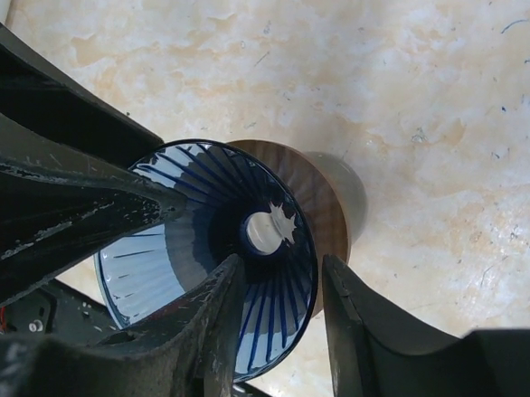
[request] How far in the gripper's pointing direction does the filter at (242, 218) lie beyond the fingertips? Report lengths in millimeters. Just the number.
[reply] 50
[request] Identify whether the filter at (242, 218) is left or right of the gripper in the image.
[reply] left
